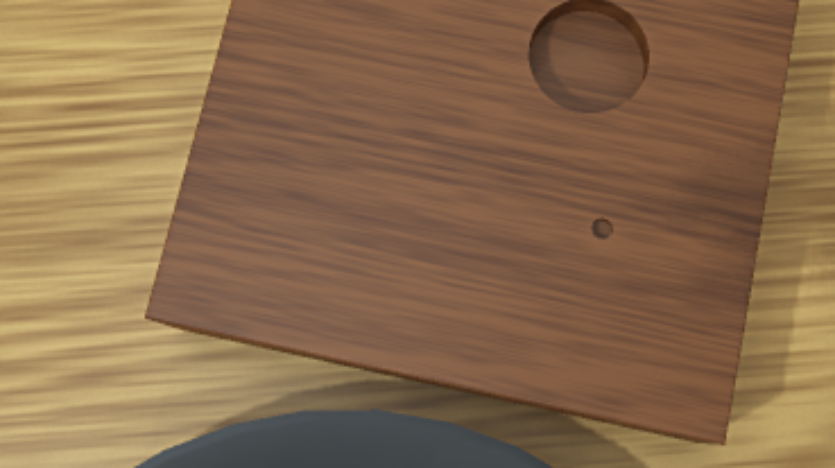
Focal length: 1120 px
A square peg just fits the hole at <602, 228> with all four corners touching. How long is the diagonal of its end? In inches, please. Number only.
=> 0.2
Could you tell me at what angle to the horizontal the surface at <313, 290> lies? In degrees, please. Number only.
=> 0
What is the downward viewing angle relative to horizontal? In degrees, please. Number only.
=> 80
